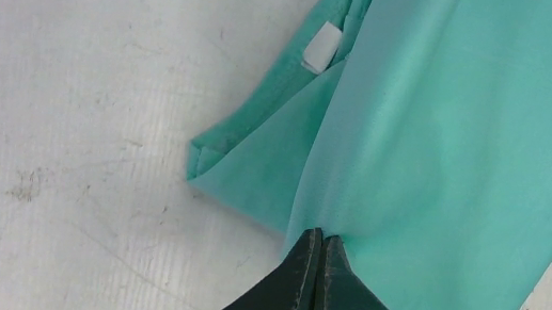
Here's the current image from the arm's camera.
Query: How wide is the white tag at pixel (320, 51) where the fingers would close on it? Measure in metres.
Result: 0.016 metres.
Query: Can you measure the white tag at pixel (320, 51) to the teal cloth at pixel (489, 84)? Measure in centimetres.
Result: 10.3 centimetres.
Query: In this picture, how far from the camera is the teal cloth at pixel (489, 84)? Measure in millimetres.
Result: 253 millimetres.
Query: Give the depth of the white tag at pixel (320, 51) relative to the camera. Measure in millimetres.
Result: 241 millimetres.
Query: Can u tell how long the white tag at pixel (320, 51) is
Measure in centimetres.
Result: 2.9 centimetres.
